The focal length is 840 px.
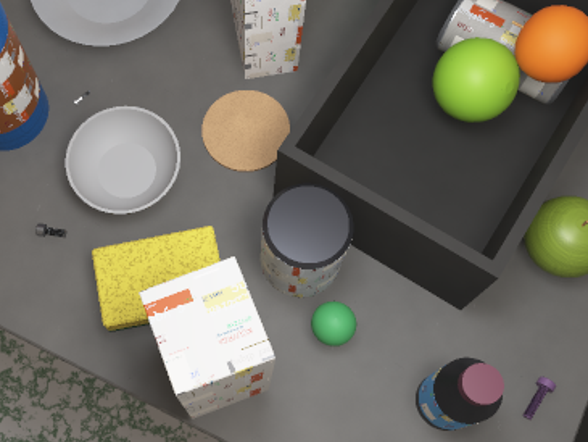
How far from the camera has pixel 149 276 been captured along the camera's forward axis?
29.61 inches

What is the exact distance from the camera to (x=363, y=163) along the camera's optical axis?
0.825 metres

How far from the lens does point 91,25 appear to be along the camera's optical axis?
854 millimetres

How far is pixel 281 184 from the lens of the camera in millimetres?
766

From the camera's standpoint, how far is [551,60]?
73.9 centimetres

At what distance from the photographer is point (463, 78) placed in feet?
2.485

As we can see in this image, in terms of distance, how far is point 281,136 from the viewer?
82.9 centimetres

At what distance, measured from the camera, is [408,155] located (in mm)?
830

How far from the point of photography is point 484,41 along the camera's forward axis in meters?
0.770

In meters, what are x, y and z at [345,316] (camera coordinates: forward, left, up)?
(0.742, -0.044, -0.083)

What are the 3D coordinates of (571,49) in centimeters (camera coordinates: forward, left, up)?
(73.4, -22.7, 14.2)

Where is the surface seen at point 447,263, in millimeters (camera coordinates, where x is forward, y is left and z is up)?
(708, -123, -35)
